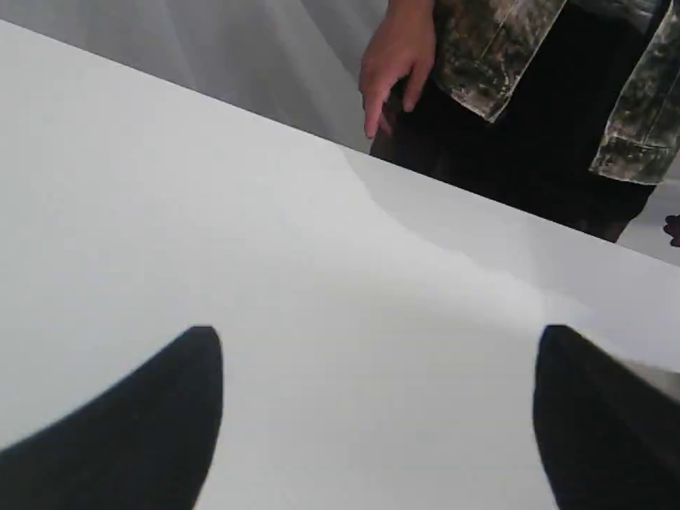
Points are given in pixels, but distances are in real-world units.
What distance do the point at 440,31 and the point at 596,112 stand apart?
0.19 meters

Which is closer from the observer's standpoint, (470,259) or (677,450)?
(677,450)

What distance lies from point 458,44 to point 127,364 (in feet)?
1.67

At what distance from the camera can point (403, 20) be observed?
643 millimetres

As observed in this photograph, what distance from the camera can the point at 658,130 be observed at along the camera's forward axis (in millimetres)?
690

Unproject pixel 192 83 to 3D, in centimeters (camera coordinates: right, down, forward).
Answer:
(-25.7, -29.9, 111.4)

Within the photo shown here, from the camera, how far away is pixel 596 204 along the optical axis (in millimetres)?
746

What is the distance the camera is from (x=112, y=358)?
0.35 metres

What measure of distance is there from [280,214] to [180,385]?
420 millimetres

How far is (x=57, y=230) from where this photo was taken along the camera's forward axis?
0.41 metres

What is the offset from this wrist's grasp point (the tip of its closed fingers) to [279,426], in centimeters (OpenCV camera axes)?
(-4.0, 6.8, 22.4)

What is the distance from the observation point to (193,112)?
608mm

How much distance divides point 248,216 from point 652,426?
16.96 inches

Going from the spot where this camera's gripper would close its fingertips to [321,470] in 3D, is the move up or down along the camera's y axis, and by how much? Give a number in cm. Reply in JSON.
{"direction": "down", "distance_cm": 8.6}

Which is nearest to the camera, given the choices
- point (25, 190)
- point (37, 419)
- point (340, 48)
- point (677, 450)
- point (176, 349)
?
point (677, 450)

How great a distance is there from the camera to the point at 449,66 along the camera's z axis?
702mm

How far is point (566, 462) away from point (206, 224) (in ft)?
1.28

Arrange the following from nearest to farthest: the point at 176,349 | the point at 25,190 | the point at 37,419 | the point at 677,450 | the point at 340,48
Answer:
the point at 677,450
the point at 176,349
the point at 37,419
the point at 25,190
the point at 340,48

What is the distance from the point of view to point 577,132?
70.0 centimetres

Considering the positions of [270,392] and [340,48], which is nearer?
[270,392]

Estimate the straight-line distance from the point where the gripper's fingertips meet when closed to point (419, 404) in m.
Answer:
0.28

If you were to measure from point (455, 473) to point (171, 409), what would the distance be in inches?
11.58

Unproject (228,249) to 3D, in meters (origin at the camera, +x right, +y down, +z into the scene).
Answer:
(-0.078, -0.004, 0.453)

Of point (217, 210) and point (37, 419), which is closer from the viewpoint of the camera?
point (37, 419)

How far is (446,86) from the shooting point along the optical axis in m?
0.71

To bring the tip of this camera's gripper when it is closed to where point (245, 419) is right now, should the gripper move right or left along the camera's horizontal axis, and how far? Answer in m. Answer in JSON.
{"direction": "left", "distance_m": 0.057}

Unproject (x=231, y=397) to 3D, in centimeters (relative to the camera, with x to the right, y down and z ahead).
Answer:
(-5.8, 7.6, 35.2)
